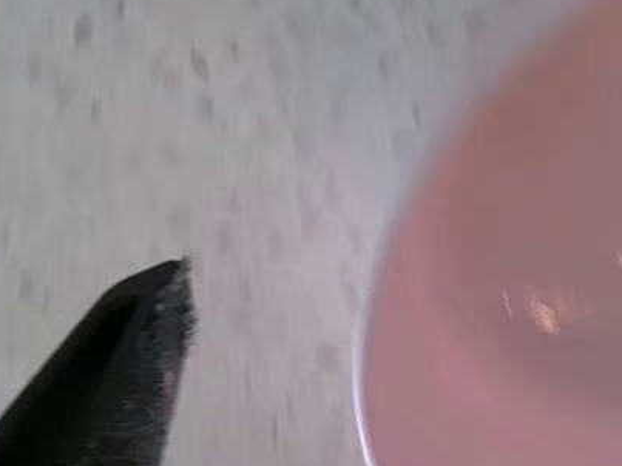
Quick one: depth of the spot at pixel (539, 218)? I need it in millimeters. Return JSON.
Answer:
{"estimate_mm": 170}
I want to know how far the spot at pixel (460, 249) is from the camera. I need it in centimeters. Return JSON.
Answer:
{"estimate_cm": 17.5}
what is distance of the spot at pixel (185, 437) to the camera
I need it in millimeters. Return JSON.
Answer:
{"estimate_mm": 201}
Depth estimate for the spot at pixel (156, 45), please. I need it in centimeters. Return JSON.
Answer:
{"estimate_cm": 16.2}
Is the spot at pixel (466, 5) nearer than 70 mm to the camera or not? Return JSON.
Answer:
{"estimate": false}
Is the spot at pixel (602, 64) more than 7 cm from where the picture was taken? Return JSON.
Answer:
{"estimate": true}
